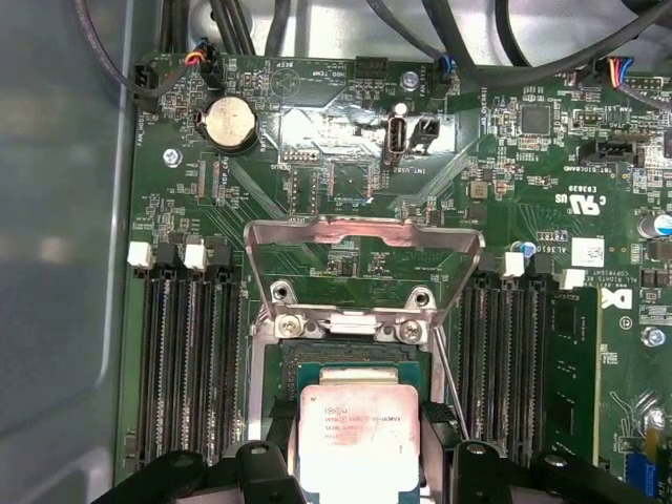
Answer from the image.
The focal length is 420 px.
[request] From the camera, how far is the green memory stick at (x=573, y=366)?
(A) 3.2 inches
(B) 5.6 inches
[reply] (B)
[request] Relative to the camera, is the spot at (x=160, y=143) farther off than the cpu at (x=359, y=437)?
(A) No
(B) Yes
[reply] (B)
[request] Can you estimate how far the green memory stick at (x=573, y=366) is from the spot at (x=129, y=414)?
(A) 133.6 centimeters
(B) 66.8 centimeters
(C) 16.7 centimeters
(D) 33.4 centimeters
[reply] (C)
